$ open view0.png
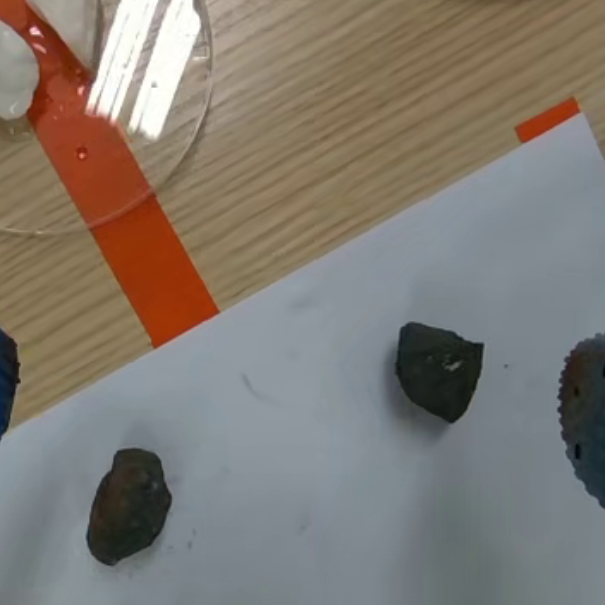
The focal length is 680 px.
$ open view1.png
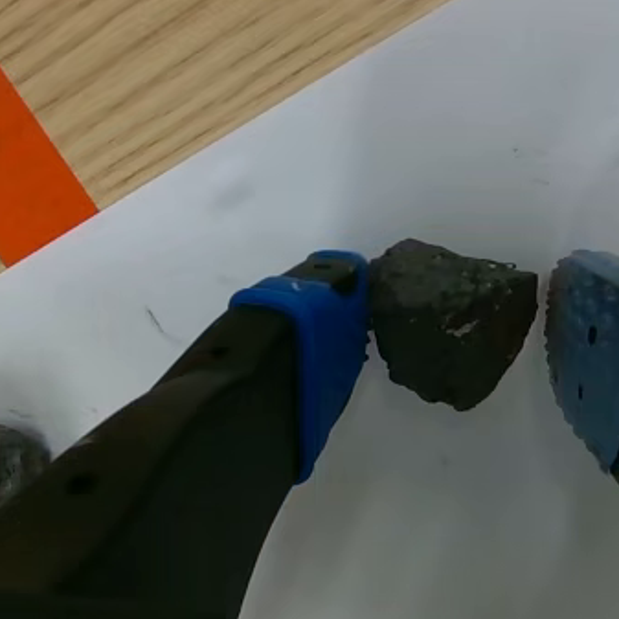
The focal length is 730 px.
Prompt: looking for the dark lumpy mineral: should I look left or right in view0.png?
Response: left

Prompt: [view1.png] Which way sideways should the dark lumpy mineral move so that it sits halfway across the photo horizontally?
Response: left

